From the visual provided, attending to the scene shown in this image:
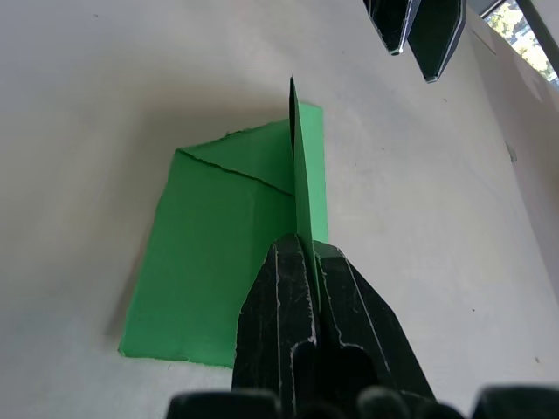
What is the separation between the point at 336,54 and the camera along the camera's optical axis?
0.789 feet

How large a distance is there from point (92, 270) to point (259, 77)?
0.127 meters

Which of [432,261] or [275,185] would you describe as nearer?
[275,185]

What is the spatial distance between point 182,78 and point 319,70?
101mm

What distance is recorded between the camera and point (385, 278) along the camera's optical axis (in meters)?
0.169

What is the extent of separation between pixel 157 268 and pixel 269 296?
0.186ft

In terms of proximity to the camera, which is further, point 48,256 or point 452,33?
point 452,33

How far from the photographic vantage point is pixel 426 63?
0.143 metres

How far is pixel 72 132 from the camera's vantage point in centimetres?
11.3

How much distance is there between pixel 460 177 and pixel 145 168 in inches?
9.46

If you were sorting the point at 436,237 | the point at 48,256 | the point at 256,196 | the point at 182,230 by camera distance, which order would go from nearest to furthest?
the point at 48,256, the point at 182,230, the point at 256,196, the point at 436,237

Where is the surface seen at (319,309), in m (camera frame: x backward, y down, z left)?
(-0.067, 0.020, -0.008)

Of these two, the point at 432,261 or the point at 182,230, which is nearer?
the point at 182,230

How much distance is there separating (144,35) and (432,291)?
191 mm

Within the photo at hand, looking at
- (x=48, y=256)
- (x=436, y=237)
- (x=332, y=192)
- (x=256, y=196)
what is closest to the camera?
(x=48, y=256)

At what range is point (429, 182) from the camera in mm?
236

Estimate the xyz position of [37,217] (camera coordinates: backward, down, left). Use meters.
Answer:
(-0.097, 0.003, 0.070)

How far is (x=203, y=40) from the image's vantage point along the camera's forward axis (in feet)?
0.555

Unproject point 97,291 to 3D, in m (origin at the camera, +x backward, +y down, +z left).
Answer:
(-0.098, 0.025, 0.053)

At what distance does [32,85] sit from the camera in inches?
4.42

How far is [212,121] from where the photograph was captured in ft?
0.486

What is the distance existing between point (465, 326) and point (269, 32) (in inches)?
8.08

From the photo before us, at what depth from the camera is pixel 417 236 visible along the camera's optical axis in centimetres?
19.9
